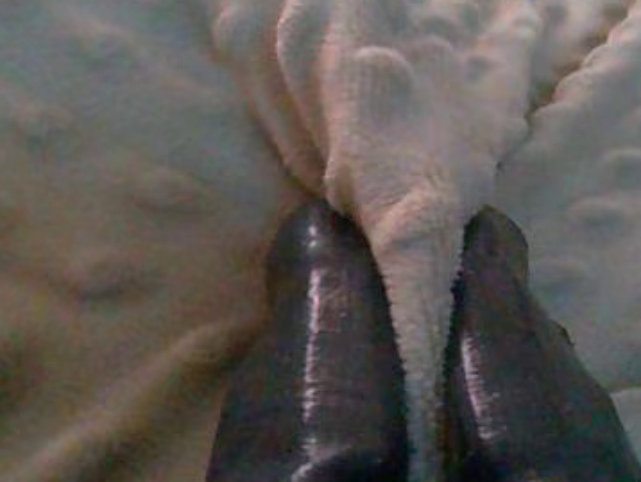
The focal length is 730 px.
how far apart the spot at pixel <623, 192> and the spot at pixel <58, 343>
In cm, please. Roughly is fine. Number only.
9
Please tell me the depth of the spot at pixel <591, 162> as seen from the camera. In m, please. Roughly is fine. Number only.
0.12
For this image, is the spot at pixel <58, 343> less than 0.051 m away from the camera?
No
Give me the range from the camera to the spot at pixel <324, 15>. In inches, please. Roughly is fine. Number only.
4
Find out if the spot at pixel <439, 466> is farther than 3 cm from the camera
Yes
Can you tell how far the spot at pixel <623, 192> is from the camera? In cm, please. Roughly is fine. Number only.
11
